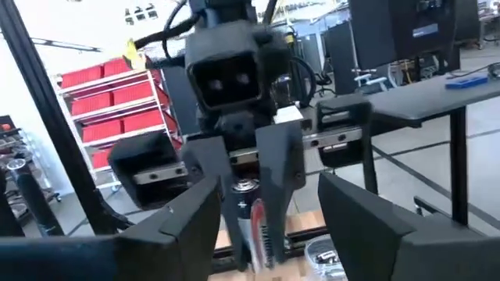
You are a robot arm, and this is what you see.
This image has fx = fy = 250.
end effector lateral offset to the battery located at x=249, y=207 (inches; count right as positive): -0.4
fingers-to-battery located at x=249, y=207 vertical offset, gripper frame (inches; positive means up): -1.7
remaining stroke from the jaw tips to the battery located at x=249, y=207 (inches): 1.7
